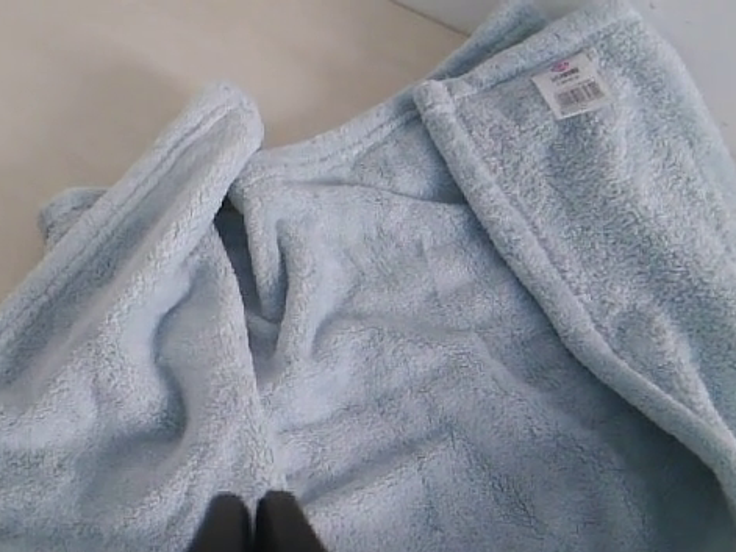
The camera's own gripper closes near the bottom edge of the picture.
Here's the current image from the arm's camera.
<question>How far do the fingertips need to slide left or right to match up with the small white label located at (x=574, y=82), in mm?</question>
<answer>It's 176 mm to the right.</answer>
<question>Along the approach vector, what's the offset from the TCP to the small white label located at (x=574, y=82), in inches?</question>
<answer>I'd say 13 in.</answer>
